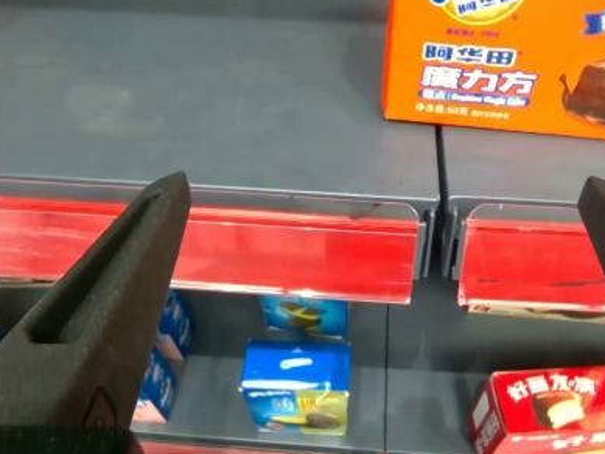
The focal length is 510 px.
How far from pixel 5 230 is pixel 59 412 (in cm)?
19.8

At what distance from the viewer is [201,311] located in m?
0.64

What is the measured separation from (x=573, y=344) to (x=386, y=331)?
22.4cm

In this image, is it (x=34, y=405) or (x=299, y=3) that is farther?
(x=299, y=3)

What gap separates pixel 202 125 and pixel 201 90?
2.7 centimetres

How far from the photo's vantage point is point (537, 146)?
0.739ft

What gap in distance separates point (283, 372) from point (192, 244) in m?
0.25

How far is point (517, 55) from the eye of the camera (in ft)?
0.65

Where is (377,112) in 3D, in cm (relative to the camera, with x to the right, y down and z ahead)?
(3.8, -5.7, 24.9)

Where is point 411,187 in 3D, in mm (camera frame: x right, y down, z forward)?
(48, -17, 217)

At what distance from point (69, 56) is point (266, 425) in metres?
0.40

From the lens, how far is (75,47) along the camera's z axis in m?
0.30

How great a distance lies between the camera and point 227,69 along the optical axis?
0.28 meters

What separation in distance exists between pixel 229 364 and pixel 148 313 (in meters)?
0.52

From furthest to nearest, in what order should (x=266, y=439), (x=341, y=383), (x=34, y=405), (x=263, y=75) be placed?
(x=266, y=439) > (x=341, y=383) > (x=263, y=75) > (x=34, y=405)

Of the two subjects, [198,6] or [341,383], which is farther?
[341,383]

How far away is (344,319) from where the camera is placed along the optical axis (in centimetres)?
58.9

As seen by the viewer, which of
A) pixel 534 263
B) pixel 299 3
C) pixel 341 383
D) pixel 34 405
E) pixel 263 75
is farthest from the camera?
pixel 341 383

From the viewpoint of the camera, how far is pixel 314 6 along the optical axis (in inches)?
12.43

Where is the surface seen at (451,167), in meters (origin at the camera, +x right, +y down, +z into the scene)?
(0.067, -0.027, 0.221)

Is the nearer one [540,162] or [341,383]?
[540,162]

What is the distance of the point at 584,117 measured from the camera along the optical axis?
21.7cm

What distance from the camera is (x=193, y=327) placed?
0.63 m
